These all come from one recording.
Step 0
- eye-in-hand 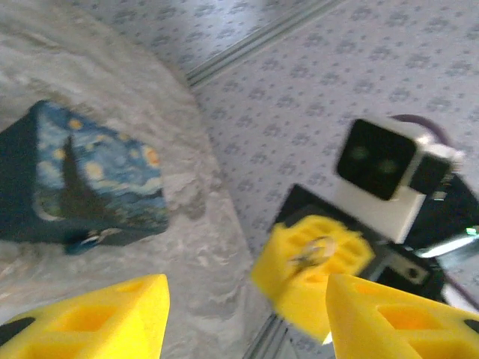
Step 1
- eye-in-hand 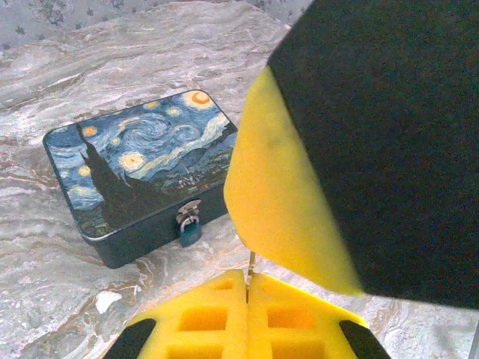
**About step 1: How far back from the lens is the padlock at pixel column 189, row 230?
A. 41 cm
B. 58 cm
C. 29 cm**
C.

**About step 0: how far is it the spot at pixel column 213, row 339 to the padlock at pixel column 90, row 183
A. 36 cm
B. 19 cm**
A.

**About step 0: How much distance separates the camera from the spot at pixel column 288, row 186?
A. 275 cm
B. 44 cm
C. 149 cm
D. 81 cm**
D.

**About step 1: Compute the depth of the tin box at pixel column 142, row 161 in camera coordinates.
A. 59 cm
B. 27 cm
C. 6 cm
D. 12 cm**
B.

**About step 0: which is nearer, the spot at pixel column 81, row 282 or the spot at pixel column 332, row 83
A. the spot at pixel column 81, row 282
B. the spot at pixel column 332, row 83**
A.

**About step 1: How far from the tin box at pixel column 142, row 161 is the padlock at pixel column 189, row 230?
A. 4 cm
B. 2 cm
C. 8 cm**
C.

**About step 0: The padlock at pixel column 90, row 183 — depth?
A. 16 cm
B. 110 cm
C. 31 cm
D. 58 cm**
C.

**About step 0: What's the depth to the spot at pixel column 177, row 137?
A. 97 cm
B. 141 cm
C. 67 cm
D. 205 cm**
C.

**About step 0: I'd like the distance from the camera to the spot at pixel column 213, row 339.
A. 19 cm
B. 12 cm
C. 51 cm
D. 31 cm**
C.

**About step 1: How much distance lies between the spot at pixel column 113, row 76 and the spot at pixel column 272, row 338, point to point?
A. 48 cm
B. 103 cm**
A.

